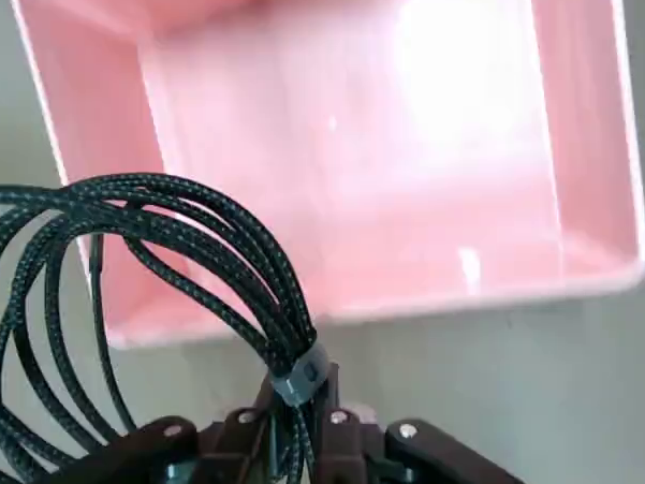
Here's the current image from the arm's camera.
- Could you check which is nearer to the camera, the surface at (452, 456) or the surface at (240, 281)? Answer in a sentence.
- The nearer to the camera, of the surface at (452, 456) and the surface at (240, 281), is the surface at (452, 456).
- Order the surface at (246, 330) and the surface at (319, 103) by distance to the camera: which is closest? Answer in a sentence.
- When the surface at (246, 330) and the surface at (319, 103) are compared by distance to the camera, the closer is the surface at (246, 330).
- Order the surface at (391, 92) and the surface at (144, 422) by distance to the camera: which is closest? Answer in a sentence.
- Checking the surface at (391, 92) against the surface at (144, 422), the one with less depth is the surface at (391, 92).
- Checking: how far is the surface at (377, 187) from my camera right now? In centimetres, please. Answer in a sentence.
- Along the camera's viewing axis, the surface at (377, 187) is 31.4 centimetres out.
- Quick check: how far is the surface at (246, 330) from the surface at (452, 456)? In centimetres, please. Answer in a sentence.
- As the crow flies, the surface at (246, 330) to the surface at (452, 456) is 7.1 centimetres.
